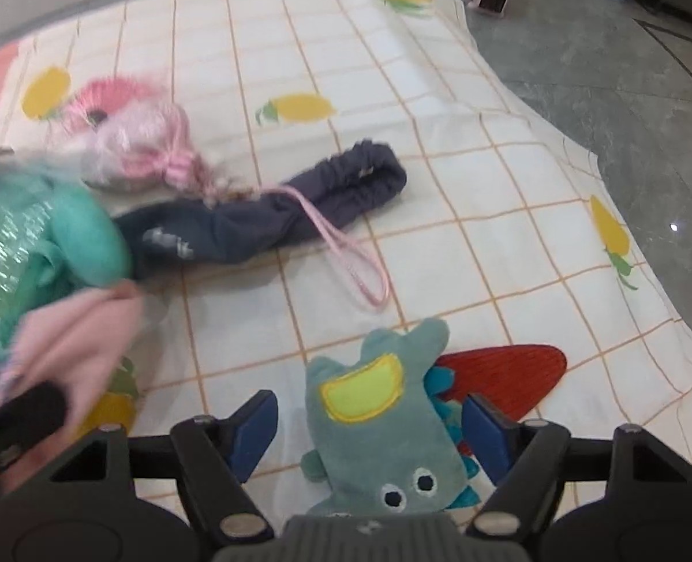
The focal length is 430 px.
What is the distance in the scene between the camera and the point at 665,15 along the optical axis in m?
1.653

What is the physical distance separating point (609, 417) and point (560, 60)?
1.269 m

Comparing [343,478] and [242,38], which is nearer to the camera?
[343,478]

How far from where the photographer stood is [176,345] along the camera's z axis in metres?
0.187

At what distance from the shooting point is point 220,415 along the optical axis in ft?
0.574

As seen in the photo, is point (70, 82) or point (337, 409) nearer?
point (337, 409)

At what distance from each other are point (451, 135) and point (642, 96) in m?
1.324

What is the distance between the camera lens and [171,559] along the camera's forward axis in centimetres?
4.8

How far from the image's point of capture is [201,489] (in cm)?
6.5

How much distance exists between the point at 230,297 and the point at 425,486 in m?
0.124

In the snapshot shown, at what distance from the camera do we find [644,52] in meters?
1.269

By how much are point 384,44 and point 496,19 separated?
1.158 metres

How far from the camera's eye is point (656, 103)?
1076 millimetres

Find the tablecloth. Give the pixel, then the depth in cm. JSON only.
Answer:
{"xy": [435, 152], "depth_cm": 25.0}

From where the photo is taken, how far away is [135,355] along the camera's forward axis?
183 millimetres

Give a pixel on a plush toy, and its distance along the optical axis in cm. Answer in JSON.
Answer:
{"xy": [378, 429], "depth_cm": 12.3}

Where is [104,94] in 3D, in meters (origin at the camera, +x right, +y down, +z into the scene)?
(-0.150, -0.115, 0.218)

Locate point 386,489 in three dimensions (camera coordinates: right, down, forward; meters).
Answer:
(0.012, 0.063, 0.119)

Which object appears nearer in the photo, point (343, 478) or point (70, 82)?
point (343, 478)
